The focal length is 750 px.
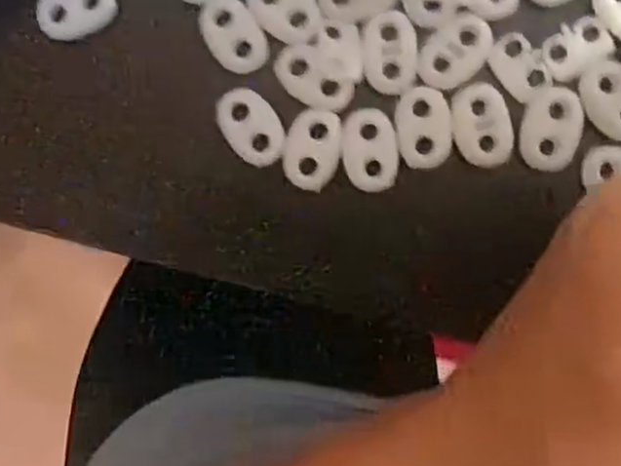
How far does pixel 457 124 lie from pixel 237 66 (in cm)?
6.3

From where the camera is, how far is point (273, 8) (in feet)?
0.675

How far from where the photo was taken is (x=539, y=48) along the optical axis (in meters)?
0.209

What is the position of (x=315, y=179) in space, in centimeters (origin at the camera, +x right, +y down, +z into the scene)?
(0.1, -1.5, 20.9)

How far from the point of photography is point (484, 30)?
8.10 inches

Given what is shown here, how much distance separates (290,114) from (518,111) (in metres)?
0.063

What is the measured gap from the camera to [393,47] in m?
0.205

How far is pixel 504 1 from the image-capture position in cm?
20.5

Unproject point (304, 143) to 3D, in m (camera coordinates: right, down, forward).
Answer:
(-0.002, -0.026, 0.208)

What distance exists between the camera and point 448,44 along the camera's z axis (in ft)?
0.674

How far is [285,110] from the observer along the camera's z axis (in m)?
0.208

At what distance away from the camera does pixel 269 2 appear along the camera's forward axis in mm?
206

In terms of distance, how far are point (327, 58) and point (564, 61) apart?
2.60 inches

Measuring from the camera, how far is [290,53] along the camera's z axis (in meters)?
0.206

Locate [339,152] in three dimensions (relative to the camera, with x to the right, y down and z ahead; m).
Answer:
(0.007, -0.023, 0.208)

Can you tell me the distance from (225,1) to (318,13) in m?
0.026

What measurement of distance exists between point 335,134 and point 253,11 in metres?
0.041
